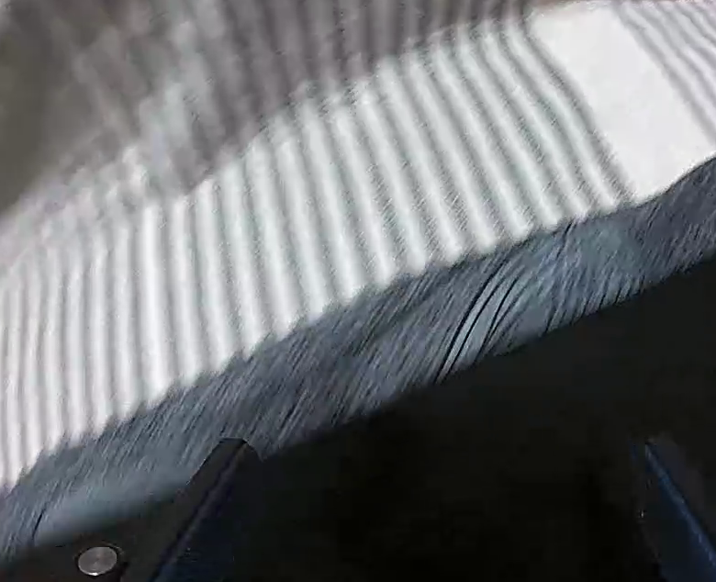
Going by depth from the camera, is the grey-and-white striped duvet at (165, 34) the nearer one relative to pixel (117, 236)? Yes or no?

Yes

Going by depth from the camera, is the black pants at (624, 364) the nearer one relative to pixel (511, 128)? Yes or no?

Yes

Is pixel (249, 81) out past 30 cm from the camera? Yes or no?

No

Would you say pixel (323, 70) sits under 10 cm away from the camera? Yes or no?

No

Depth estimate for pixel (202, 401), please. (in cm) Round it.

Approx. 20 cm

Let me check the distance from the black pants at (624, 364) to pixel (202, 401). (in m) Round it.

Approx. 0.15 m

